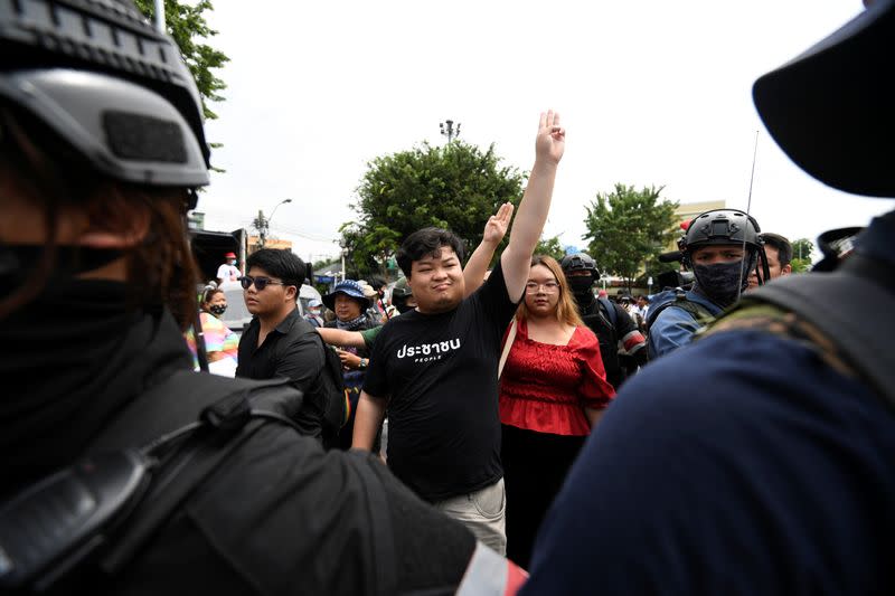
**The black face mask @ (723, 281) width?
a: 15 centimetres
b: 5 centimetres
c: 8 centimetres**
a

**30 centimetres: is the woman in red top @ (545, 400) wider than that?
a: No
b: Yes**
b

**Tell which is farther away: the young man in black shirt @ (454, 360) or the woman in red top @ (545, 400).
a: the young man in black shirt
b: the woman in red top**
b

